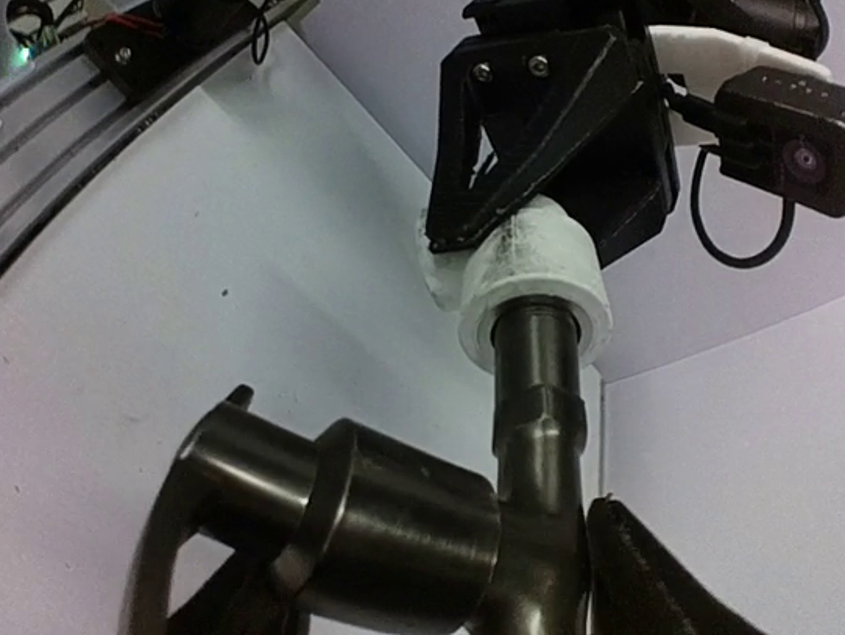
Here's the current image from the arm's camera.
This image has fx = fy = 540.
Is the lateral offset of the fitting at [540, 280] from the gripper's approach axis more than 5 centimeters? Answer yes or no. no
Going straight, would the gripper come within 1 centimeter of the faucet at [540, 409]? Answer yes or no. no
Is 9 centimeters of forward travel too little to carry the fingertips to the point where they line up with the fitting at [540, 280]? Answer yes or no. no
